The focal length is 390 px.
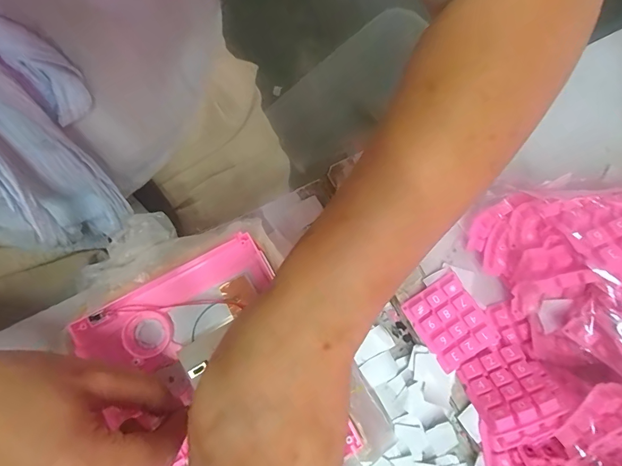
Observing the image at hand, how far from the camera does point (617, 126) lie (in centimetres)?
36.9

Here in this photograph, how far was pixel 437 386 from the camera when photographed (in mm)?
285

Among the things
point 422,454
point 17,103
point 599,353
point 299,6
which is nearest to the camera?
point 17,103

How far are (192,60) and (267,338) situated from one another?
0.183 meters

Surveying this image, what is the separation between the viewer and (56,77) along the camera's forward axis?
0.194 metres

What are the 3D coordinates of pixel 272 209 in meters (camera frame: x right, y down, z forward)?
(-0.032, -0.019, 0.325)

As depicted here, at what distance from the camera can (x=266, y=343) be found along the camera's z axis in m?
0.192

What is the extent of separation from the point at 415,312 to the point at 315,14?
1018 mm

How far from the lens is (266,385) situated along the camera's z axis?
0.186m

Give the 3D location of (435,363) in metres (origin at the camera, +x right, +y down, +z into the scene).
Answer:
(0.093, 0.098, 0.290)

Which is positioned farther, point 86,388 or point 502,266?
point 502,266

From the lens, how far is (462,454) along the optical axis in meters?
0.293

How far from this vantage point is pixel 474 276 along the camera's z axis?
0.312 metres

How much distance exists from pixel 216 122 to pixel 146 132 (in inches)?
5.41

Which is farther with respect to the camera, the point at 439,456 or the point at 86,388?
the point at 439,456

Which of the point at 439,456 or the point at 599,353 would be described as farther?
the point at 439,456

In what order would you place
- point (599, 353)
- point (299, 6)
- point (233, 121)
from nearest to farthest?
point (599, 353) → point (233, 121) → point (299, 6)

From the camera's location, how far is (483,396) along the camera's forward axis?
0.870 ft

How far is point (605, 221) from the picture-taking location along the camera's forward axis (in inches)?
9.36

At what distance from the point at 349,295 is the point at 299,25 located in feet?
3.541

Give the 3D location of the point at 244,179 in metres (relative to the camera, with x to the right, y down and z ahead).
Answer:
(-0.072, -0.058, 0.420)

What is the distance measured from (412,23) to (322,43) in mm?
340

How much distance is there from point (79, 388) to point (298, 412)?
0.107 meters
